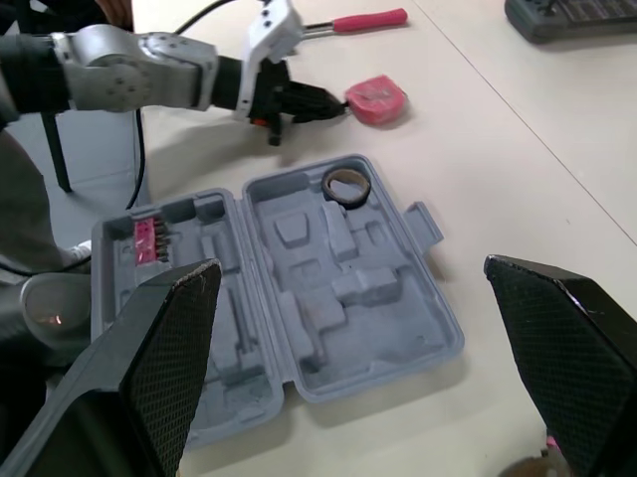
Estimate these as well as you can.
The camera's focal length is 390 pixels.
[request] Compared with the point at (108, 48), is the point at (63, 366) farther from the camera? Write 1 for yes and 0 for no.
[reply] 1
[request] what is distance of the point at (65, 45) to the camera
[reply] About 30.6 cm
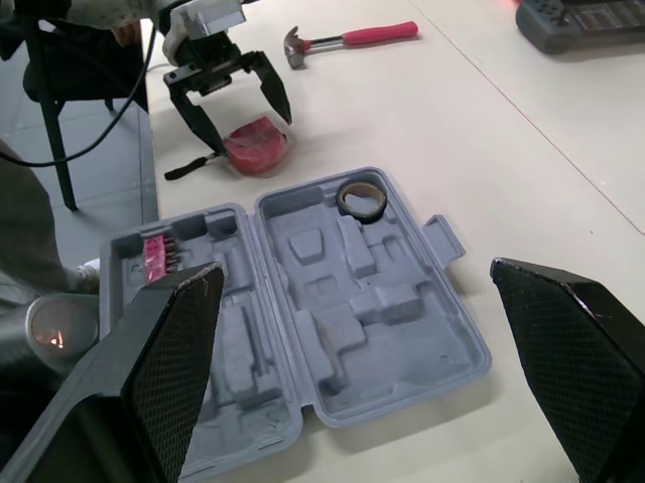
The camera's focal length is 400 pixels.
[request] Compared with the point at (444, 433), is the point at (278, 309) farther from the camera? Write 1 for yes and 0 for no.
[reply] 1
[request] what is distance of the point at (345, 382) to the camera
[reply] About 25.9 cm
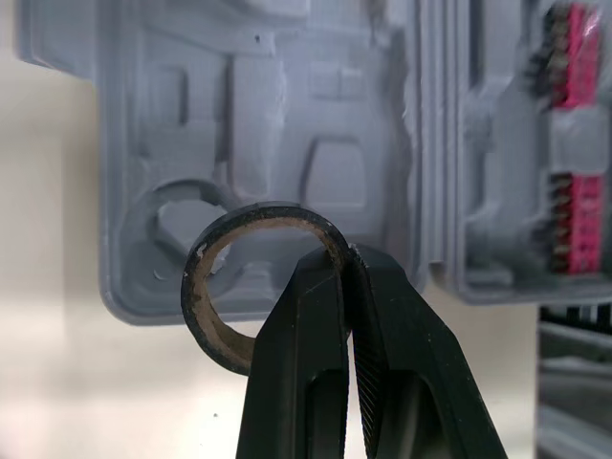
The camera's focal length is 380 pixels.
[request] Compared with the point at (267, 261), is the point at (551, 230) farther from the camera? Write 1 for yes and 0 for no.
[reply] 1
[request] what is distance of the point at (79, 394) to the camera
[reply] About 13.7 cm
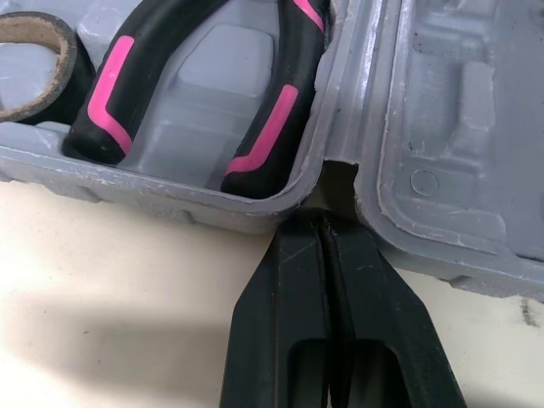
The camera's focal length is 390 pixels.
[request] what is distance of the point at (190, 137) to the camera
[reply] About 10.3 cm
